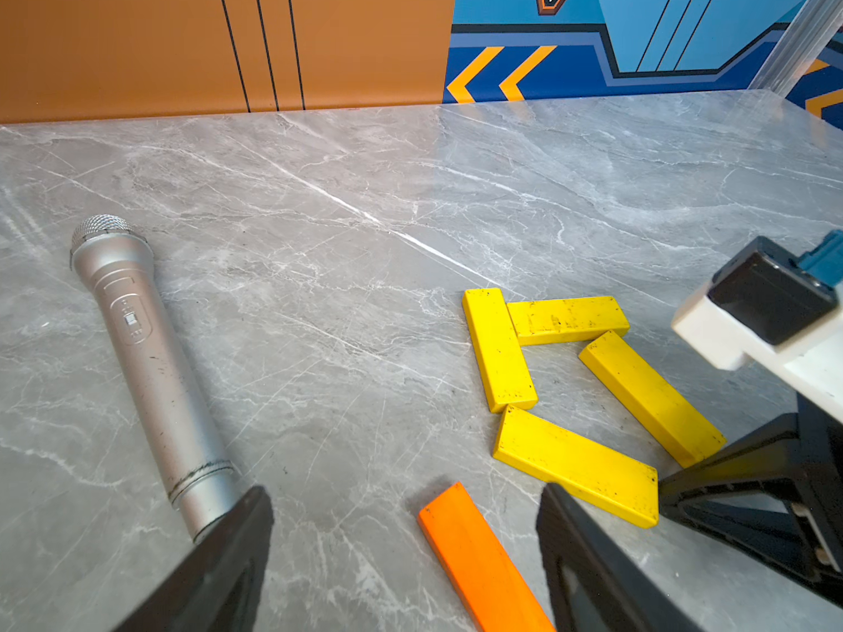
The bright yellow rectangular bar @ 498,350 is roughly 1.3 inches across.
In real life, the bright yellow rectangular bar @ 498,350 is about 3.4 inches long.
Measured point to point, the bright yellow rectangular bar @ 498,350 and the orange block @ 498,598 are 5.2 inches apart.
